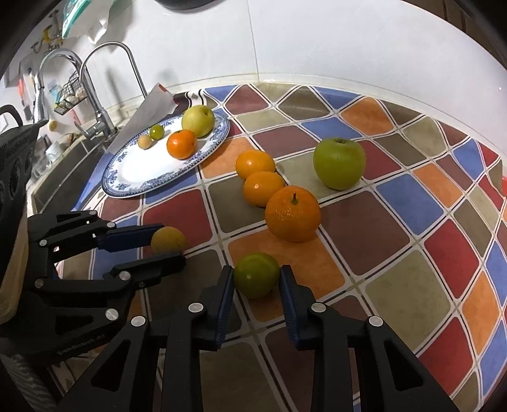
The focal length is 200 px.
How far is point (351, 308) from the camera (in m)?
0.111
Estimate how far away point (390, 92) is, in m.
0.217
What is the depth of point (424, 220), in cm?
14.0
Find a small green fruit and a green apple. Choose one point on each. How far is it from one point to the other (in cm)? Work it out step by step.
Small green fruit: pixel (256, 274), depth ≈ 10.9 cm
Green apple: pixel (339, 163), depth ≈ 14.7 cm
Difference in the image plane ≈ 10.3 cm
Depth difference = 14.7 - 10.9 = 3.8 cm
Distance = √(difference in the image plane² + depth difference²) = √(10.3² + 3.8²) = 11.0 cm
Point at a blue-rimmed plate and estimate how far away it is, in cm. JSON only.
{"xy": [126, 187], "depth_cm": 20.9}
